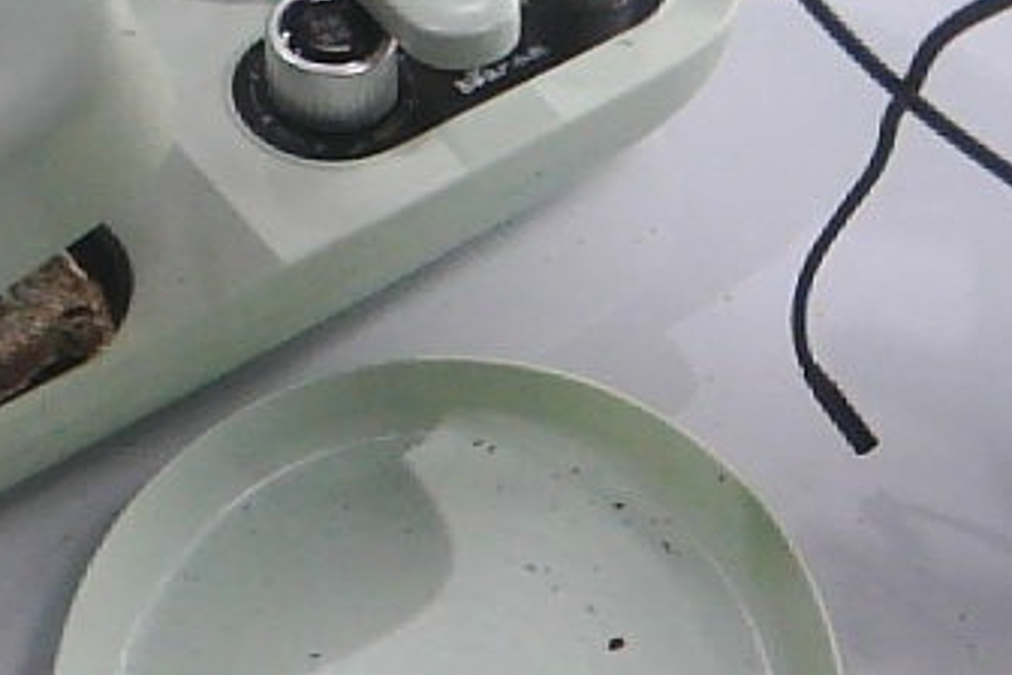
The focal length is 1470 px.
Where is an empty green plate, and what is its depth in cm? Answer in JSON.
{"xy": [456, 640], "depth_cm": 37.0}
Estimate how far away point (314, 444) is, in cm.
38.9
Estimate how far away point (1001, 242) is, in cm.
46.8
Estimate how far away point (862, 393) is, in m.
0.431
